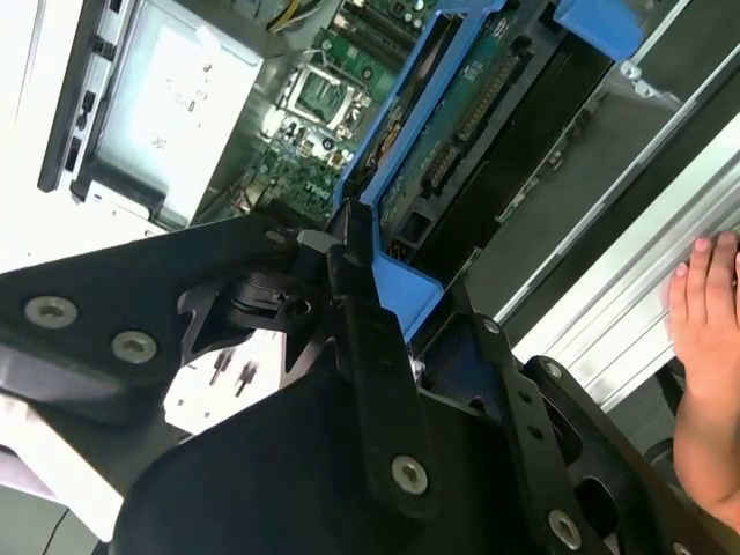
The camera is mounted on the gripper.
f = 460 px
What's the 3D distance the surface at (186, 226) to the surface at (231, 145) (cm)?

approx. 6.9 cm

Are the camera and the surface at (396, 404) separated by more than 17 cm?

no

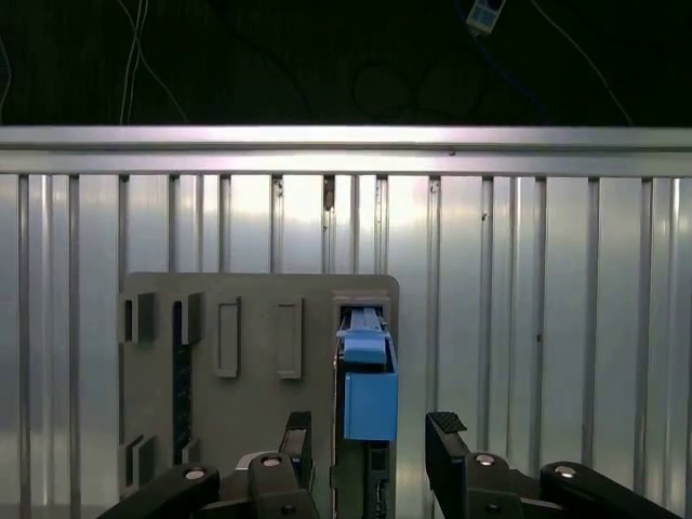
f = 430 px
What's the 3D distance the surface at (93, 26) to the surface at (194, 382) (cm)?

approx. 128.4 cm

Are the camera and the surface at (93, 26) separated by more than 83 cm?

yes

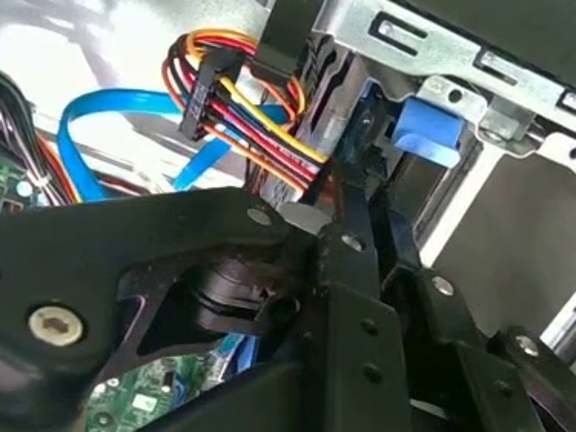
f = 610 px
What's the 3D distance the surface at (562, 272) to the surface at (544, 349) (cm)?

approx. 6.9 cm

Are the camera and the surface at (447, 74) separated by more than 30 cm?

no

